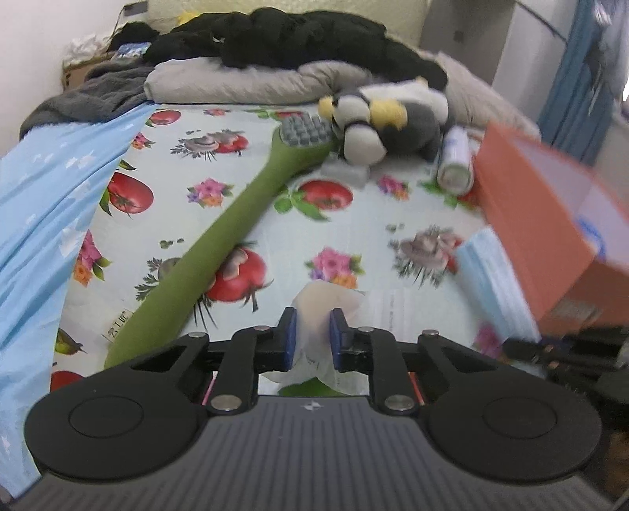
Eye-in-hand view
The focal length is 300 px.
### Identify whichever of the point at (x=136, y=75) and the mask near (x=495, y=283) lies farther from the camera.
point at (x=136, y=75)

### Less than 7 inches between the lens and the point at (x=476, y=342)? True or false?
false

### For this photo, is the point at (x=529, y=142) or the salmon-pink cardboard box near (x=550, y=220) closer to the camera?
salmon-pink cardboard box near (x=550, y=220)

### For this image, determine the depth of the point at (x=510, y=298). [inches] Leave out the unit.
8.3

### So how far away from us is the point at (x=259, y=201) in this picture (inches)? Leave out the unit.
12.2

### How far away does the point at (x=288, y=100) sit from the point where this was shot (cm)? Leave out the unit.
56.7

